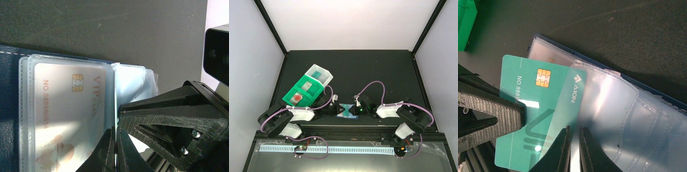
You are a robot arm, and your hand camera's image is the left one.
you're the gripper. is the pale VIP card at column 68, row 114 less than 5 centimetres from your fingertips?

yes

